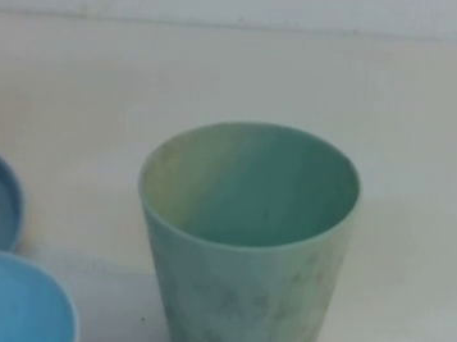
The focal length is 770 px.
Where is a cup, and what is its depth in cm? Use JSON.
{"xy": [248, 203], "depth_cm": 32.3}
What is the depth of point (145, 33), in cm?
55.0
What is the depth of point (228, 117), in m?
0.481
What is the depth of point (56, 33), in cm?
54.0
